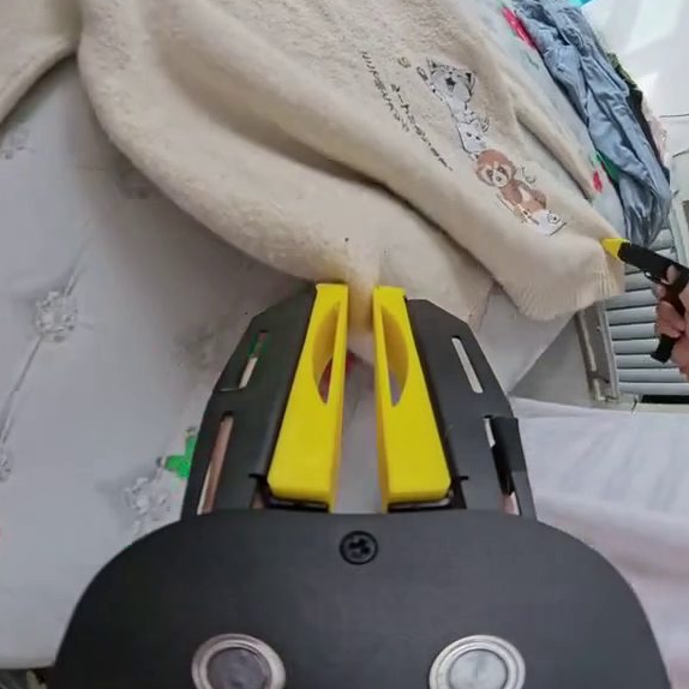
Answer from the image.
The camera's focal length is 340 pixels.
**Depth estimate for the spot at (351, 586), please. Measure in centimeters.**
4.9 cm

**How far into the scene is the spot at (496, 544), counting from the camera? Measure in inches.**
2.0 in

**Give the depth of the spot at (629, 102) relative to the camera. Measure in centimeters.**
58.0 cm

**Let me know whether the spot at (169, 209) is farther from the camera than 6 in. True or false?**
true

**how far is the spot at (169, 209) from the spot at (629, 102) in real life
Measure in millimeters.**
1167 mm

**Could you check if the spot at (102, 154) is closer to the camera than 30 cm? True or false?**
true

